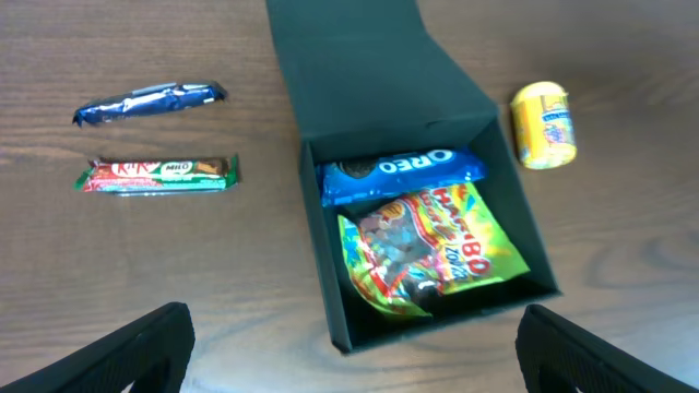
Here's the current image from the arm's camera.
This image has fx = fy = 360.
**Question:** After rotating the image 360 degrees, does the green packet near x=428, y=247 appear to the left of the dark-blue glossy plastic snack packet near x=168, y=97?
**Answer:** No

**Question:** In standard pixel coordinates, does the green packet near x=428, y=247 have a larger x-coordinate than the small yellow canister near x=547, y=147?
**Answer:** No

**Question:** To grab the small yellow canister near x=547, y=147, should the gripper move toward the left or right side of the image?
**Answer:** Right

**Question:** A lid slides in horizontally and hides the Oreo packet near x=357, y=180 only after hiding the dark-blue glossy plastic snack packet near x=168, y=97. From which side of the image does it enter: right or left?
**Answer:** Left

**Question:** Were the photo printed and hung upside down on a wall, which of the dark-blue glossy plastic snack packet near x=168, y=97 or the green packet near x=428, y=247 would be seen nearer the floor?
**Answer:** The dark-blue glossy plastic snack packet

